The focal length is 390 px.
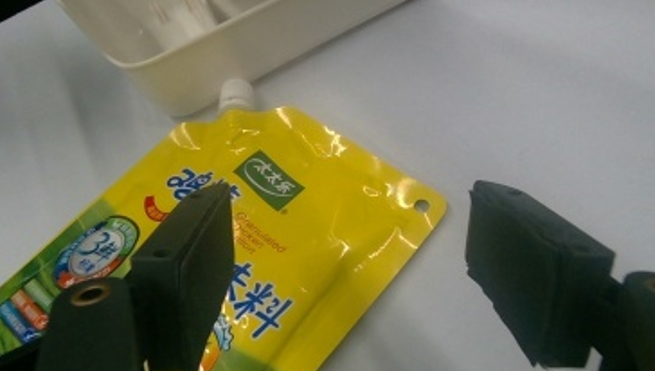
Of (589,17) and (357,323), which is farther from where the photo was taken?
(589,17)

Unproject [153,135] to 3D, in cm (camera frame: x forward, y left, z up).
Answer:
(24.7, 11.1, 3.2)

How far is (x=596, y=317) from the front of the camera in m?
0.069

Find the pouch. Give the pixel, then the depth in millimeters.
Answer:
(297,208), 184 millimeters

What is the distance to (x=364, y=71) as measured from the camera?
24.4 centimetres

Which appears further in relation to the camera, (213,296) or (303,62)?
(303,62)

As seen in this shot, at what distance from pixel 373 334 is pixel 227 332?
0.058 meters

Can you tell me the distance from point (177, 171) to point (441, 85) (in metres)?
0.156

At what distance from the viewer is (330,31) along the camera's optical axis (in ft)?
0.818

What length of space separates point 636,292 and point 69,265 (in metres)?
0.207

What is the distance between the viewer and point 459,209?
183 millimetres

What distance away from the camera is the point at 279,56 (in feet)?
0.796

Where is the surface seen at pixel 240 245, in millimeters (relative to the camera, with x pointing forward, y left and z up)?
(172, 38, -26)

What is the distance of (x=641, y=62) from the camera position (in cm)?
21.1

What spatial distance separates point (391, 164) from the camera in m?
0.203

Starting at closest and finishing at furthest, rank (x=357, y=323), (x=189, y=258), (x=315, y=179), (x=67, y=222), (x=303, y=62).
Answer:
(x=189, y=258), (x=357, y=323), (x=315, y=179), (x=67, y=222), (x=303, y=62)

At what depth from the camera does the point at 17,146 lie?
26.4 cm

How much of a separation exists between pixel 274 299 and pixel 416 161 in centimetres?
9.9
